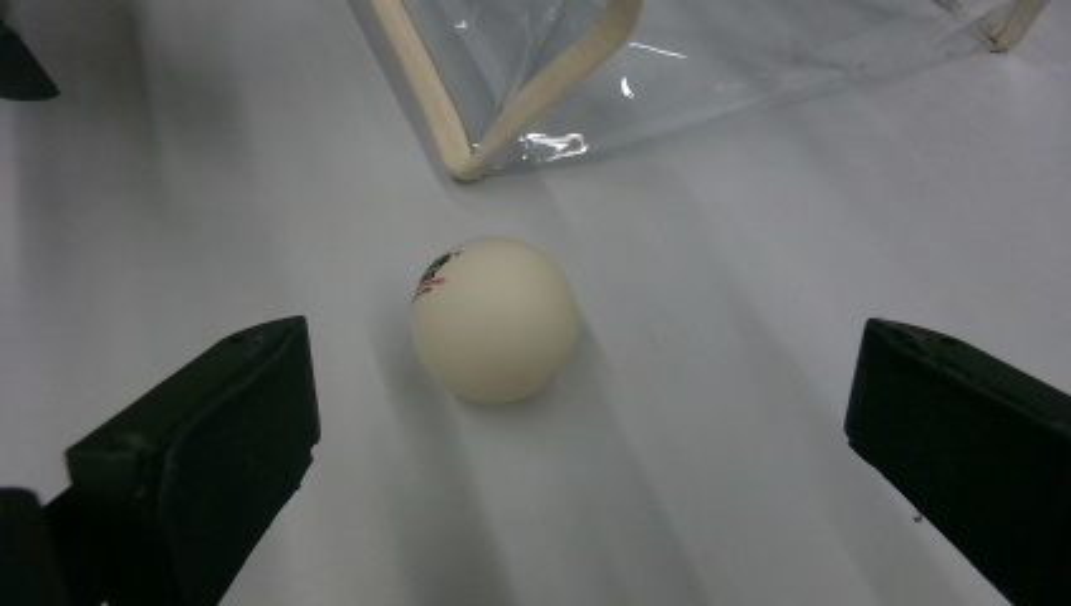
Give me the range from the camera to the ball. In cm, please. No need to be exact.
That's 12 centimeters.

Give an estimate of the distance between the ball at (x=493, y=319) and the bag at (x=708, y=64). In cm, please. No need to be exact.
Around 16 centimeters, point to point.

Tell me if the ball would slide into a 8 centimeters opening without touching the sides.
yes

